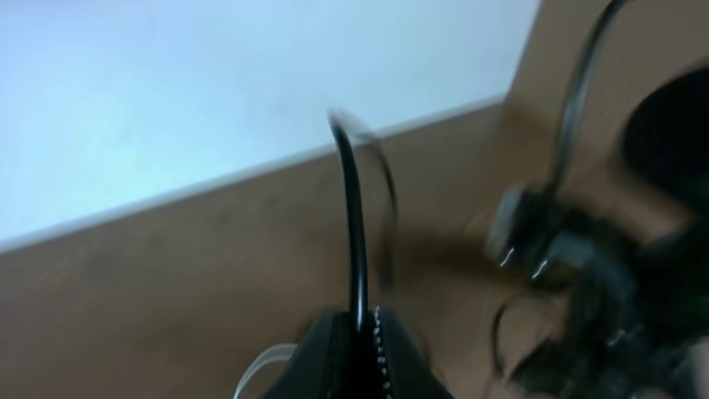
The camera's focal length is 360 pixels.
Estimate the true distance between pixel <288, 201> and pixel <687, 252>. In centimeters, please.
59

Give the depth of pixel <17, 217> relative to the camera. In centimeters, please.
55

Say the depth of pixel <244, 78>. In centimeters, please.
62

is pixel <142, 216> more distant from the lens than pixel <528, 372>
Yes.

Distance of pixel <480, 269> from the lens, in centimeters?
61

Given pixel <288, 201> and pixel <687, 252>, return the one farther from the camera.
pixel <288, 201>

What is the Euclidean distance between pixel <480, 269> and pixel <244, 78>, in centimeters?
52

